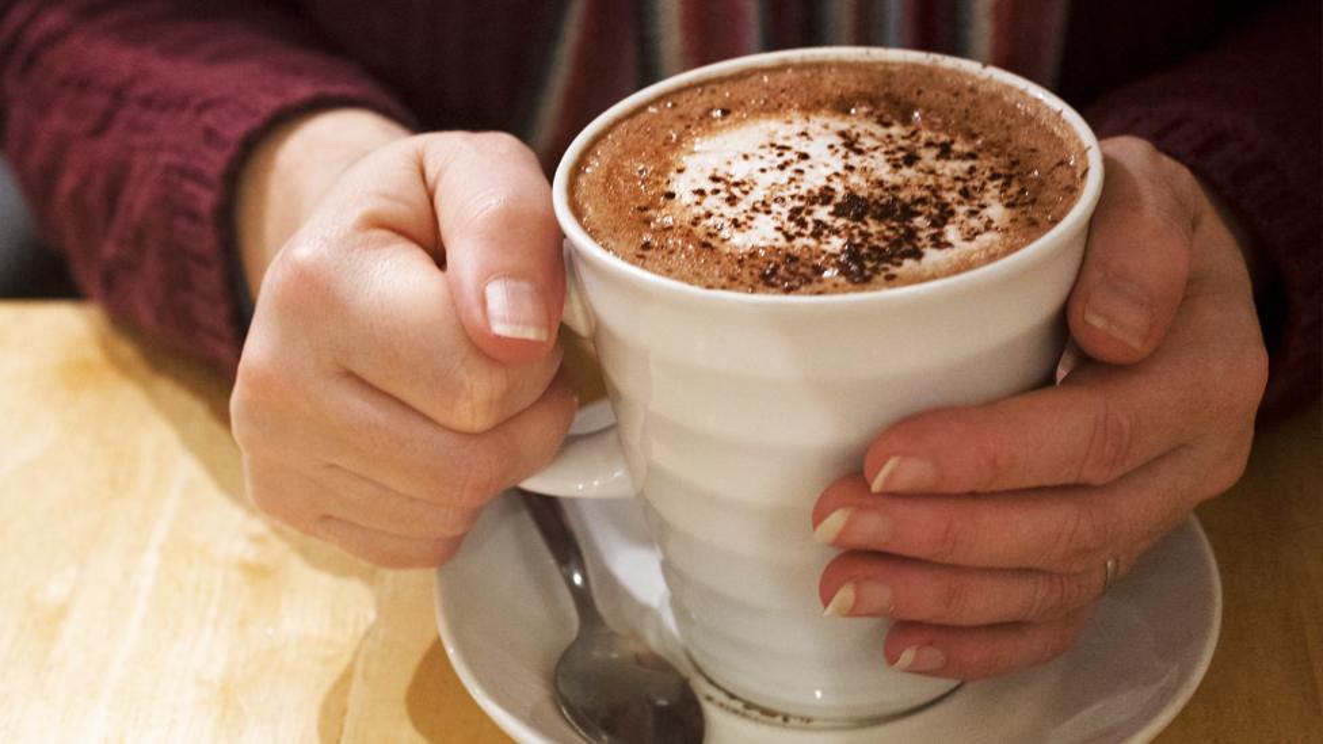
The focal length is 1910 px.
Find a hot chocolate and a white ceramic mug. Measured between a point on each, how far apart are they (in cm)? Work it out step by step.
Hot chocolate: at (827, 176), depth ≈ 35.6 cm
White ceramic mug: at (789, 416), depth ≈ 32.8 cm
Offset in the image plane ≈ 4.5 cm
Depth offset = 35.6 − 32.8 = 2.8 cm
Total distance = √(offset in the image plane² + depth offset²) = √(4.5² + 2.8²) = 5.3 cm
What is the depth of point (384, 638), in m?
0.413
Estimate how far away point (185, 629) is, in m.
0.419
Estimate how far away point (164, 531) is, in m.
0.449
